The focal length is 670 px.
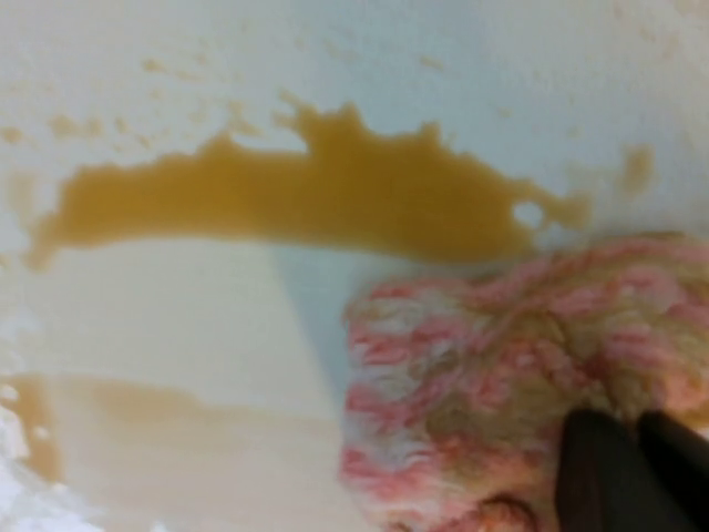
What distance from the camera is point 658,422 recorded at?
106mm

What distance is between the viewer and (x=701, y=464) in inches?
3.61

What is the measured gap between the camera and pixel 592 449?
0.319ft

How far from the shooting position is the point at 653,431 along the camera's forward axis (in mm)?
104

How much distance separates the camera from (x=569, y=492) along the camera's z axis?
107 millimetres
